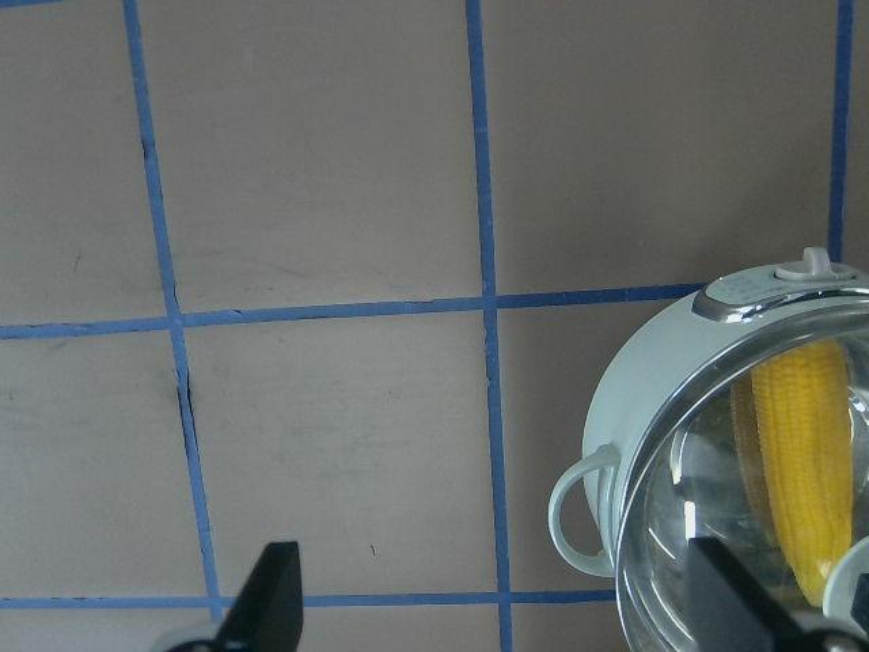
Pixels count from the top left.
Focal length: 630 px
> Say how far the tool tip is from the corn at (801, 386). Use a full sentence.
The corn at (801, 386) sits 28.4 centimeters from the gripper's fingertips.
